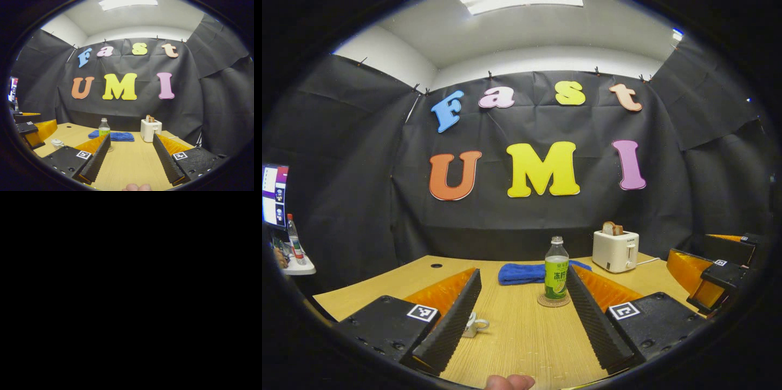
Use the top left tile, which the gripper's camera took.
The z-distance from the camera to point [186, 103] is 68 cm.
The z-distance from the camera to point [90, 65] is 105 cm.
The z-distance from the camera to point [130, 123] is 77 cm.
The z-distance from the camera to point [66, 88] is 98 cm.
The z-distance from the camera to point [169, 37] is 102 cm.
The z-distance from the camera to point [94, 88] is 92 cm.
